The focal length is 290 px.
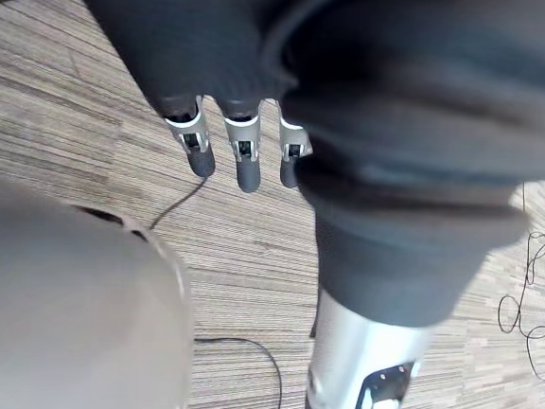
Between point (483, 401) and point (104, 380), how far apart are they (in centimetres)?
160.8

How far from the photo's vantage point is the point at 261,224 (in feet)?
2.067

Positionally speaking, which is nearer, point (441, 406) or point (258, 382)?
point (258, 382)

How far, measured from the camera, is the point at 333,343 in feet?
0.257

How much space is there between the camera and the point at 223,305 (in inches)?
22.48

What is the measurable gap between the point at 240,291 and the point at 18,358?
498 mm

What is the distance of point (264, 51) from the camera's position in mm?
65

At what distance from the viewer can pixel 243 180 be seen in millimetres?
207

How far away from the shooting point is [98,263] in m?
0.165

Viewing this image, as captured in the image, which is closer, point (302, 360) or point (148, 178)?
point (148, 178)

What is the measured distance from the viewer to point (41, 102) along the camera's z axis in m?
0.445

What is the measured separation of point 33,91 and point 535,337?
2271 millimetres

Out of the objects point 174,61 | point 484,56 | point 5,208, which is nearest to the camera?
point 484,56

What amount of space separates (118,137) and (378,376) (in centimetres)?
53.0

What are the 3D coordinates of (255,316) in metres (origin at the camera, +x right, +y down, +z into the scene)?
(-0.035, 0.243, 0.609)

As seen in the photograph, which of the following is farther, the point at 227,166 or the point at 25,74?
the point at 227,166

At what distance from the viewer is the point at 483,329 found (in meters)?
1.167

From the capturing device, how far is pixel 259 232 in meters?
0.626

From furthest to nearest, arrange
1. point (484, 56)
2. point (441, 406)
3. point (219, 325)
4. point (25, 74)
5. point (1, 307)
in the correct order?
point (441, 406)
point (219, 325)
point (25, 74)
point (1, 307)
point (484, 56)

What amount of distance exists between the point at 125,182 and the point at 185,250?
156mm

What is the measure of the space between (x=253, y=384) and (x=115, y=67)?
0.656 metres

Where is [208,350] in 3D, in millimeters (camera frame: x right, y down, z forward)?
(-124, 286, 549)

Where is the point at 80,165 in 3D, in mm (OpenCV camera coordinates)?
(-298, -60, 463)
